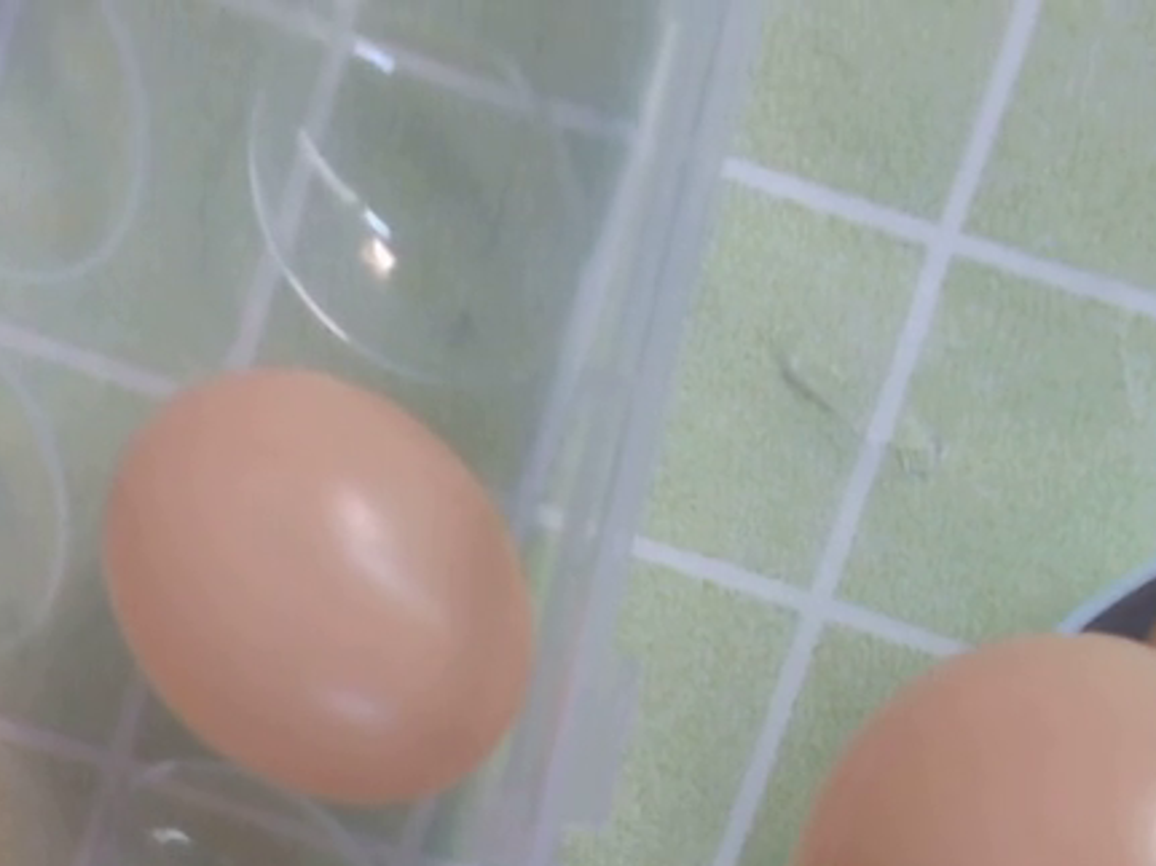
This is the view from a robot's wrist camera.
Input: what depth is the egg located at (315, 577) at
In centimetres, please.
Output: about 16.4 centimetres
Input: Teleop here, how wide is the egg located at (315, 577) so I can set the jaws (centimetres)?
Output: about 5.0 centimetres
